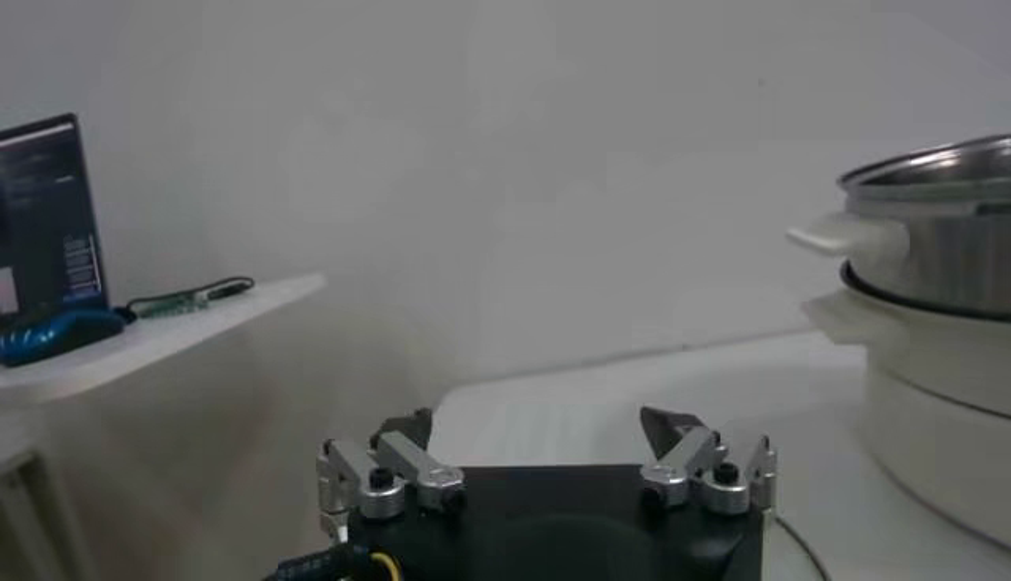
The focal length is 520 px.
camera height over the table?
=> The camera is at 274 millimetres.
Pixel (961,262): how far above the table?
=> Its height is 178 millimetres.
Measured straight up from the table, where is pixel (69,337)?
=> It's 224 millimetres up.
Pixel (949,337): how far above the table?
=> It's 132 millimetres up.
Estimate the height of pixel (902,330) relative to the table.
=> It's 131 millimetres up.
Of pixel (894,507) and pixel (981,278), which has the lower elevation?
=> It's pixel (894,507).
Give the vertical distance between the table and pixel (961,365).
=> Its height is 116 millimetres.
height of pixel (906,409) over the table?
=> Its height is 71 millimetres.
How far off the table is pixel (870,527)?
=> Its height is 0 millimetres.
